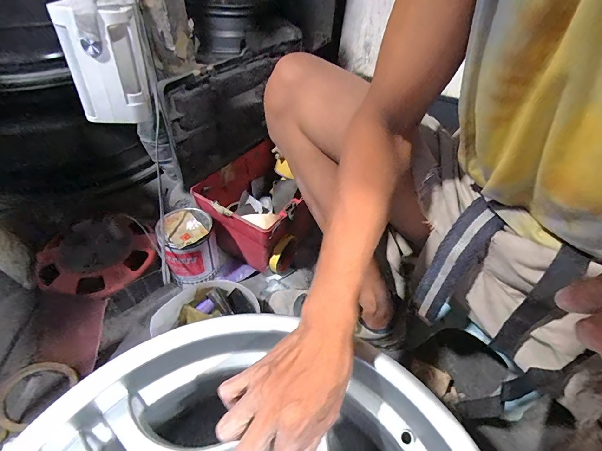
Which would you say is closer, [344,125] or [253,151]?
[344,125]

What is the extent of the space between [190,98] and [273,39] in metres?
0.769

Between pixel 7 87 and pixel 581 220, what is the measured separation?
0.842m

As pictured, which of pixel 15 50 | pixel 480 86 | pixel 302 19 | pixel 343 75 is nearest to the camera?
pixel 480 86

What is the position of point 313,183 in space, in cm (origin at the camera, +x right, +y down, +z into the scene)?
(1.8, -6.1, 45.6)

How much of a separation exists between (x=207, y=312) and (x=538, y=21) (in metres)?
0.556

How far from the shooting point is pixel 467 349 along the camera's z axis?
0.606 m

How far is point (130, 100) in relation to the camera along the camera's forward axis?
0.481 metres

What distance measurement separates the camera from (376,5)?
616mm

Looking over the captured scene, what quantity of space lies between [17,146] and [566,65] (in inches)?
33.94

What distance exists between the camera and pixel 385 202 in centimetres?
32.7

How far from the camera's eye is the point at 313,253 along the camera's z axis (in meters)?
0.778

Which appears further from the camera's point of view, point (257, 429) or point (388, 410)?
point (388, 410)

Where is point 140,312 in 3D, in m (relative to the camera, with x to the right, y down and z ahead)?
(-0.303, 0.165, 0.592)

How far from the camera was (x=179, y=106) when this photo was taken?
53.8cm

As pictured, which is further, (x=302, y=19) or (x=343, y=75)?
(x=302, y=19)

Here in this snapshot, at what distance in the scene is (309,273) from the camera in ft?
2.344

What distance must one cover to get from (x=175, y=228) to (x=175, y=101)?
22.2cm

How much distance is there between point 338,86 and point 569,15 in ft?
0.820

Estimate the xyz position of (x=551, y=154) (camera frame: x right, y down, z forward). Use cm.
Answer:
(18.2, -5.2, 22.8)

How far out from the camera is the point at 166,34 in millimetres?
494

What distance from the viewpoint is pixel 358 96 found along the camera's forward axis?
39.8 centimetres

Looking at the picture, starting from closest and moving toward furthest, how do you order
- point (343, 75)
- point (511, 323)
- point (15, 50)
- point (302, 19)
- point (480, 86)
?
point (480, 86)
point (511, 323)
point (343, 75)
point (15, 50)
point (302, 19)
